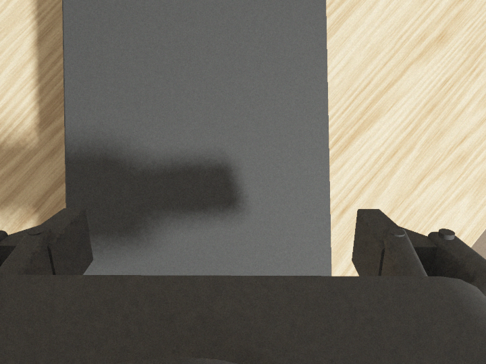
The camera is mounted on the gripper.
estimated 3D distance, the box at [199, 135] to pixel [189, 198]:
1.3 inches
the box at [199, 135] depth (from camera):
7.8 inches
camera depth of pixel [321, 175]:
8.2 inches
